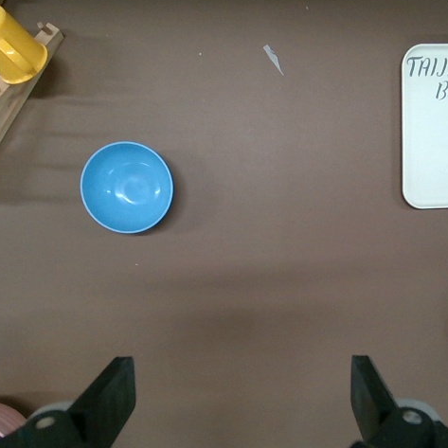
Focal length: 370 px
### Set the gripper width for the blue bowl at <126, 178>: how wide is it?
Best guess: 13.4 centimeters.

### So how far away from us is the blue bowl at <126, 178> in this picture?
The depth is 57.4 centimeters.

